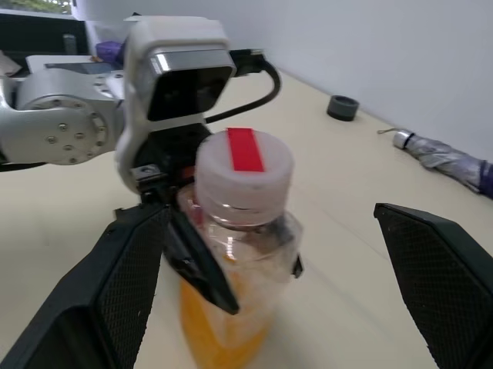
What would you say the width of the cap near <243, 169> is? Approximately 41 mm
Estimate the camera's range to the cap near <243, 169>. Approximately 123 mm
